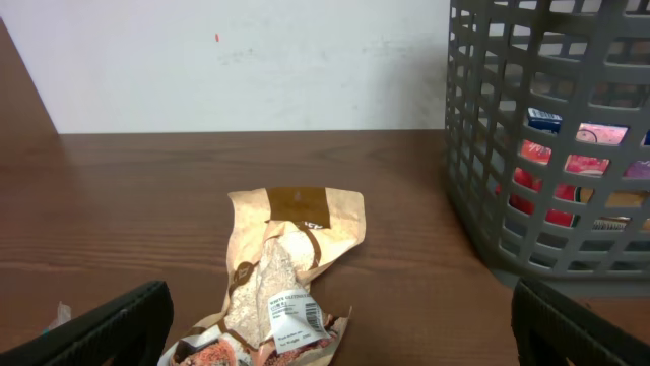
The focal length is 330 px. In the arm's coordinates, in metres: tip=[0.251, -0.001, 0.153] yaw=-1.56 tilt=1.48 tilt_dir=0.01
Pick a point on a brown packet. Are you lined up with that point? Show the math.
Brown packet: pixel (299, 224)
Where the gripper would land if it went straight down: below the picture
Offset right in the picture ≈ -0.031 m
Offset up in the picture ≈ 0.202 m
Picture right, in the arm's axes = (cos(yaw), sin(yaw)) = (cos(-1.56), sin(-1.56)) = (0.011, -1.000)
Picture up, in the arm's axes = (-sin(yaw), cos(yaw)) = (1.000, 0.011)
Move = offset right * picture right + offset up * picture up = -0.031 * (0.011, -1.000) + 0.202 * (1.000, 0.011) = (0.202, 0.033) m
Goal = tip + move = (0.251, -0.001) + (0.202, 0.033) = (0.453, 0.032) m
Distance to move = sqrt(0.202^2 + 0.033^2) = 0.205 m
Lined up (within 0.02 m)? 0.205 >= 0.02, so no
